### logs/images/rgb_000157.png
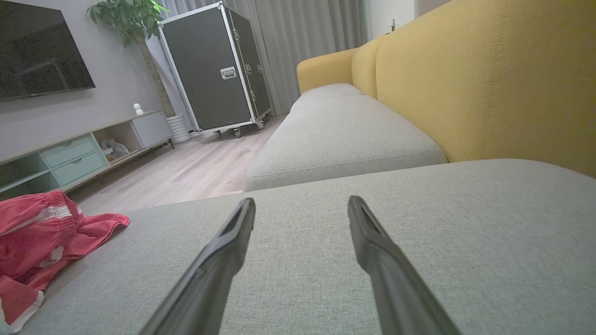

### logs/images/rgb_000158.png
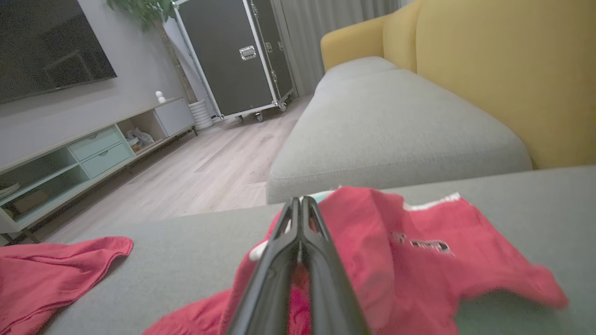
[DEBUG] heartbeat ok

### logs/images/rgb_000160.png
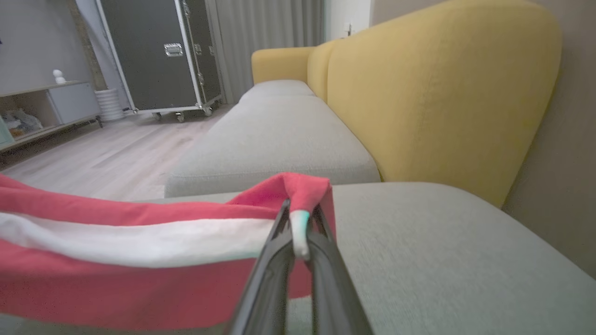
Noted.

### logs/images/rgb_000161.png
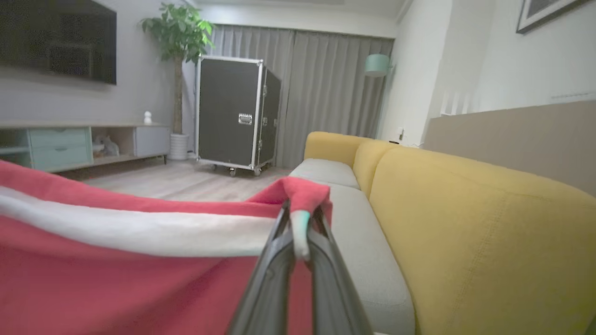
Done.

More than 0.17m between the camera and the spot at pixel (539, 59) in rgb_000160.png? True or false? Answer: True
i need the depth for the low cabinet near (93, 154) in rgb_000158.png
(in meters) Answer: About 1.736m
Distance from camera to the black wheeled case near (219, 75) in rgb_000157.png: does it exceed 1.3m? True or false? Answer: True
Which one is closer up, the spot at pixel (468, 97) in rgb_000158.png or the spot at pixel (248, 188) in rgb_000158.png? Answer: The spot at pixel (468, 97) in rgb_000158.png
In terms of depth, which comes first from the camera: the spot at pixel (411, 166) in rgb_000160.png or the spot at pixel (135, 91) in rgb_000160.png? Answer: The spot at pixel (411, 166) in rgb_000160.png
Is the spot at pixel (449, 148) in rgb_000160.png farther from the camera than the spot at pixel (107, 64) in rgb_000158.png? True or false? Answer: False
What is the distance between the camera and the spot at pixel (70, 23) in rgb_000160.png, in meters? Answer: About 2.384m
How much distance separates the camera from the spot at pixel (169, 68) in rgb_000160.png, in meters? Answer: About 2.162m
